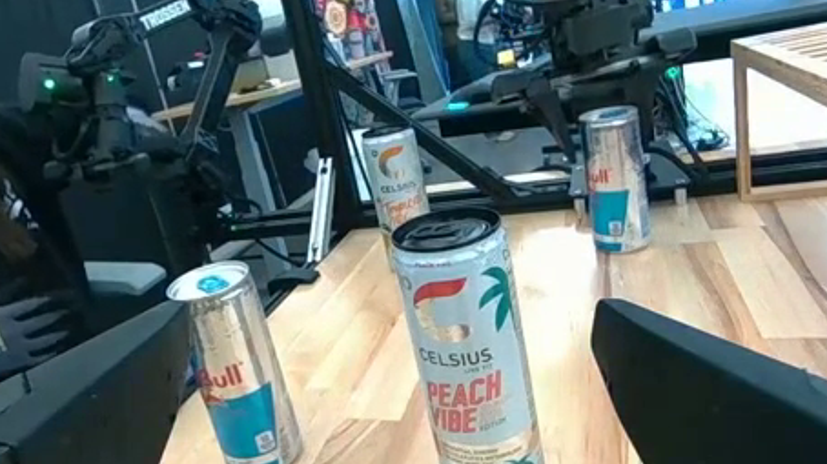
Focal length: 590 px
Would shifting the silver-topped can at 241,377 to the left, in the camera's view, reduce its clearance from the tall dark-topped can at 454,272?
no
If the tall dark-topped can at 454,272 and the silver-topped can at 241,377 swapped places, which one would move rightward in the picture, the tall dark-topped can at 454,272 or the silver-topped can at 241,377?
the silver-topped can
